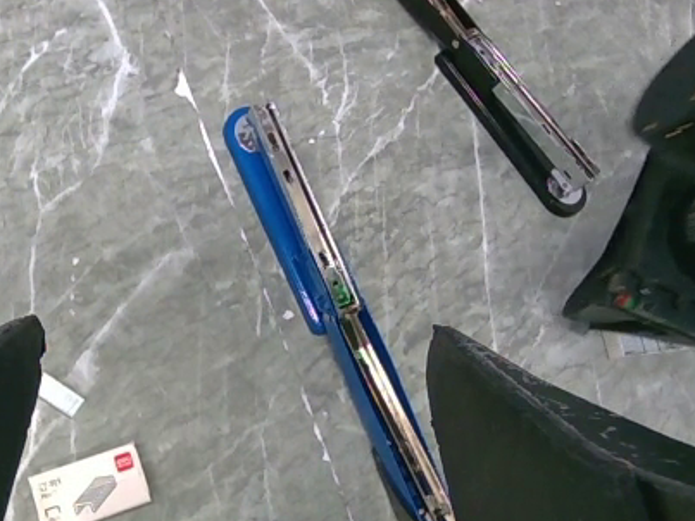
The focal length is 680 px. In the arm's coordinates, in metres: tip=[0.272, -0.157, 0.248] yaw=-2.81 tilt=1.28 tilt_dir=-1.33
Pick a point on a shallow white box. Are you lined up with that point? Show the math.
Shallow white box: pixel (80, 494)
Going straight down, the gripper lands at: (134, 445)
Offset right in the image: about -0.024 m
Offset up in the image: about -0.024 m
Image right, in the arm's axes = (cos(yaw), sin(yaw)) = (cos(-2.81), sin(-2.81)) = (-0.946, -0.326)
Image up, in the arm's axes = (-sin(yaw), cos(yaw)) = (0.326, -0.946)
Move = offset right * image right + offset up * image up = -0.024 * (-0.946, -0.326) + (-0.024) * (0.326, -0.946) = (0.015, 0.031) m
Target = tip + move = (0.272, -0.157) + (0.015, 0.031) = (0.287, -0.126) m
Length of the move = sqrt(0.015^2 + 0.031^2) = 0.034 m
Lined up (within 0.02 m)? 0.034 >= 0.02, so no
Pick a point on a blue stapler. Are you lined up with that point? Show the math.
Blue stapler: pixel (321, 280)
Going straight down, the gripper lands at: (134, 445)
Offset right in the image: about 0.100 m
Offset up in the image: about 0.096 m
Image right, in the arm's axes = (cos(yaw), sin(yaw)) = (cos(-2.81), sin(-2.81)) = (-0.946, -0.326)
Image up, in the arm's axes = (-sin(yaw), cos(yaw)) = (0.326, -0.946)
Move = offset right * image right + offset up * image up = 0.100 * (-0.946, -0.326) + 0.096 * (0.326, -0.946) = (-0.063, -0.123) m
Target = tip + move = (0.272, -0.157) + (-0.063, -0.123) = (0.209, -0.280) m
Length of the move = sqrt((-0.063)^2 + (-0.123)^2) = 0.138 m
Lined up (within 0.02 m)? 0.138 >= 0.02, so no
